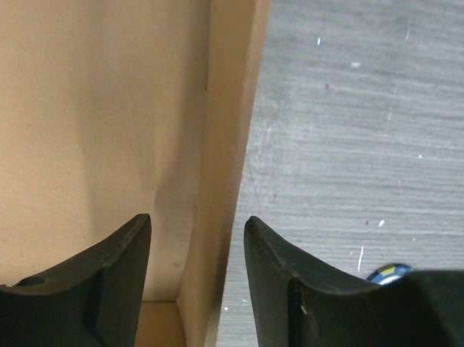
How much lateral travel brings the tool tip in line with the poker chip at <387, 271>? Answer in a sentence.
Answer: The TCP must translate sideways to align with the poker chip at <387, 271>, by 11.6cm right.
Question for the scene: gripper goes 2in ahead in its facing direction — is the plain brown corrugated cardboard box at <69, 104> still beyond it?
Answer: nope
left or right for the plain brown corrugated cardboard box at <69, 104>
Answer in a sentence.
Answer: Relative to the gripper, the plain brown corrugated cardboard box at <69, 104> is on the left.
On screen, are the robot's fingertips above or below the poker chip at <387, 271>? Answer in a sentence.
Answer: In the 2D image, the robot's fingertips are above the poker chip at <387, 271>.
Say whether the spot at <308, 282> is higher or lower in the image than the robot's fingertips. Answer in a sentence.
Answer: The spot at <308, 282> is lower in the image.
